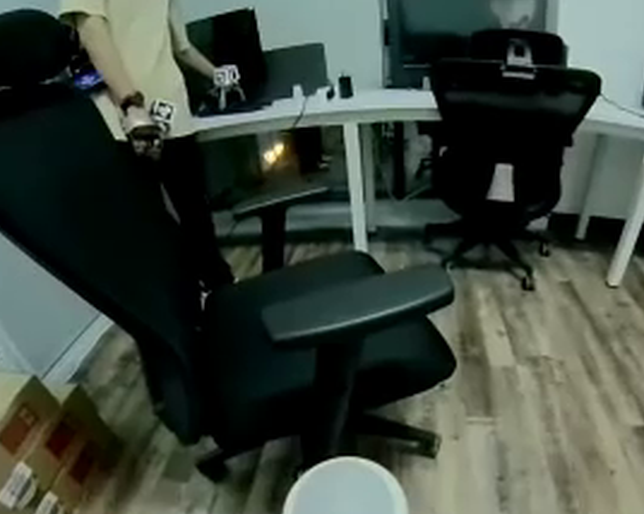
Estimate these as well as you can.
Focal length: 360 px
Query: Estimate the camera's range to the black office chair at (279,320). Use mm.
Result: 413 mm
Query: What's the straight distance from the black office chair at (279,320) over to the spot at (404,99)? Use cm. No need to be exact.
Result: 134 cm
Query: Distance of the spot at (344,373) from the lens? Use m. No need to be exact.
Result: 0.47 m
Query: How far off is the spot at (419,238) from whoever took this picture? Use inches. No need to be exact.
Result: 79 in
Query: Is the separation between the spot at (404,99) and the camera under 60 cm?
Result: no
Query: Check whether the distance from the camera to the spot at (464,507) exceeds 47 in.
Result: no
